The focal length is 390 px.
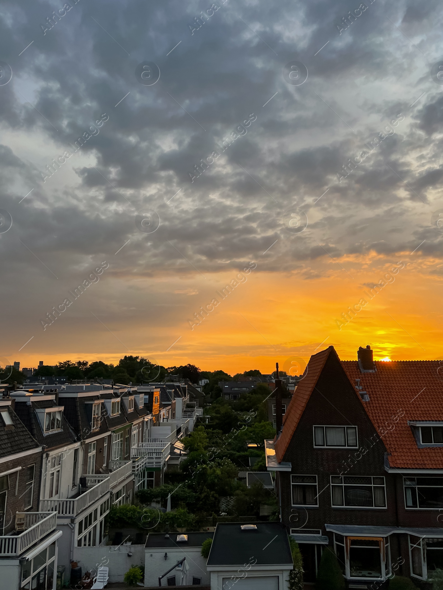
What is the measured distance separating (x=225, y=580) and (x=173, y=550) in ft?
11.2

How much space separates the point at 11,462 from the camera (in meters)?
16.5

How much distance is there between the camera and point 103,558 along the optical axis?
19016mm

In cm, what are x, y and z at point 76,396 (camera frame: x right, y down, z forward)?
(-920, 643, 2464)

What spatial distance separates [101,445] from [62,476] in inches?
229

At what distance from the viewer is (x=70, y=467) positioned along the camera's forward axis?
22406 mm

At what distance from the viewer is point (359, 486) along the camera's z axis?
20.2 meters

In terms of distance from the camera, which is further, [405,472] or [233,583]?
[405,472]

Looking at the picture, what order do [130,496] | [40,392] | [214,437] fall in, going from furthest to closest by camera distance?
1. [214,437]
2. [130,496]
3. [40,392]

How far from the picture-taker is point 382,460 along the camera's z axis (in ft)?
66.4

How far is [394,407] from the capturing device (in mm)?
22219

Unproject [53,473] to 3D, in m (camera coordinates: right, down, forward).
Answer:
(-8.83, 9.40, 20.38)

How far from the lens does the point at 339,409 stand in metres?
21.3

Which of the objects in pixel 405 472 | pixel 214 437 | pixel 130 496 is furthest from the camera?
pixel 214 437

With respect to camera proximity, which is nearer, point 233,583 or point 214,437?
point 233,583

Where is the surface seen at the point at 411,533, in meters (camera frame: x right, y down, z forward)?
(9.26, 11.60, 18.89)

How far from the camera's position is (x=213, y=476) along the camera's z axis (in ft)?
100

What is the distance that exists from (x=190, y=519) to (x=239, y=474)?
15118 millimetres

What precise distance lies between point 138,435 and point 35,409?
63.9 ft

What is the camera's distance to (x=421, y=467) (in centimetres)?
1959

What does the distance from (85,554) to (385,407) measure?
1758 cm

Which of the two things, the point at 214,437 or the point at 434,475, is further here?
the point at 214,437

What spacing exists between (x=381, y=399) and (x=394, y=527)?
21.2ft
